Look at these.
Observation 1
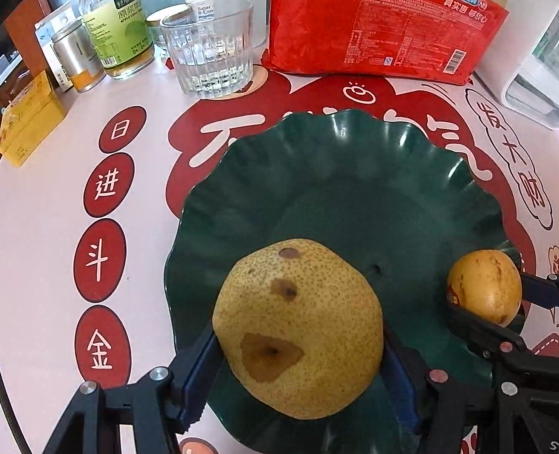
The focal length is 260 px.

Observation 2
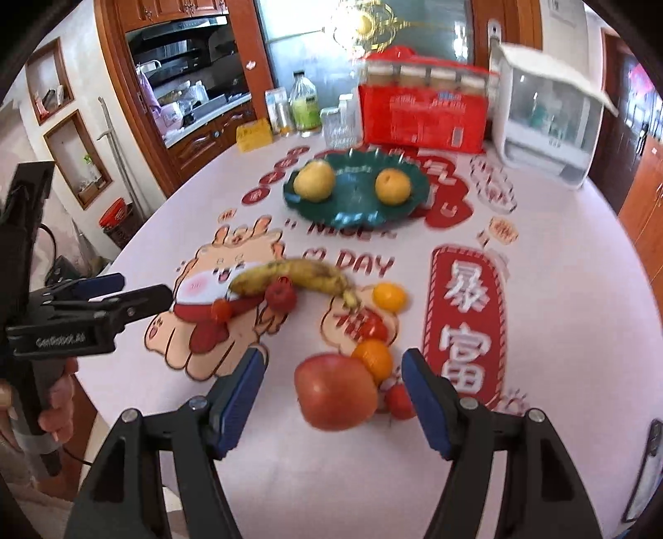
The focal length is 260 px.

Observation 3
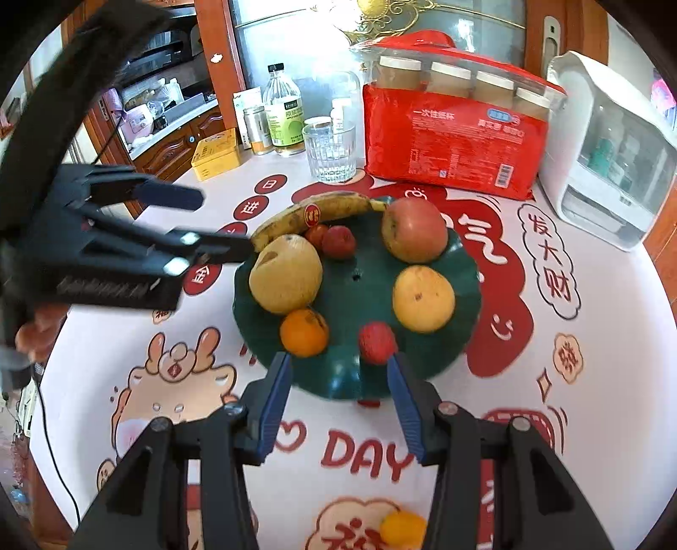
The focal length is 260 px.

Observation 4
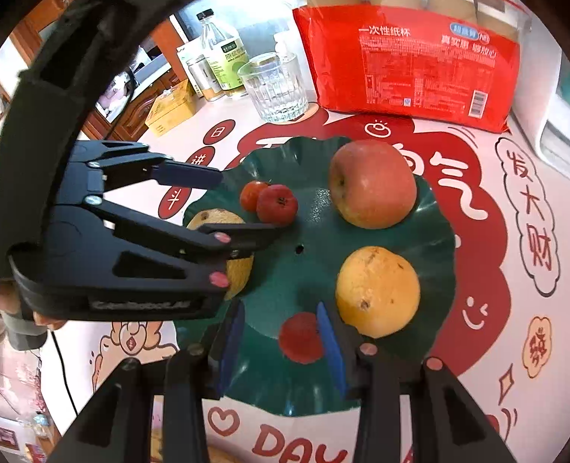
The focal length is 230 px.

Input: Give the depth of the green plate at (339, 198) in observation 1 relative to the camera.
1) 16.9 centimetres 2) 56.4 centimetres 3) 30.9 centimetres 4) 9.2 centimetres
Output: 1) 16.9 centimetres
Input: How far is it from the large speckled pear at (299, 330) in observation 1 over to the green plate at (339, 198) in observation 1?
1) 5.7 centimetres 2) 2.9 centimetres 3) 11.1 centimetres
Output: 3) 11.1 centimetres
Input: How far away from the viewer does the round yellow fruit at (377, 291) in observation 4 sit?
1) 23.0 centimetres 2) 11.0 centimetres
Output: 2) 11.0 centimetres
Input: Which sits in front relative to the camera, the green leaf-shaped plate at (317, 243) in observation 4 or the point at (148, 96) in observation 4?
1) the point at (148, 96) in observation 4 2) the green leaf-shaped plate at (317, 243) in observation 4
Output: 2) the green leaf-shaped plate at (317, 243) in observation 4
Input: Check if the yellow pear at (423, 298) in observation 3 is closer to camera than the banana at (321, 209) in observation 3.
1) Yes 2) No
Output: 1) Yes
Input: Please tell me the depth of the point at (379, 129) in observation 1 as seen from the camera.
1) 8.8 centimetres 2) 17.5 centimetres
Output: 2) 17.5 centimetres
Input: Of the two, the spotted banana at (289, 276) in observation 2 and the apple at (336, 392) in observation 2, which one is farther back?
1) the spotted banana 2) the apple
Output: 1) the spotted banana
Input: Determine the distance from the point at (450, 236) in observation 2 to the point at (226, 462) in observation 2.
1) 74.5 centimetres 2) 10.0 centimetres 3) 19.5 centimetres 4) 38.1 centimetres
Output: 4) 38.1 centimetres
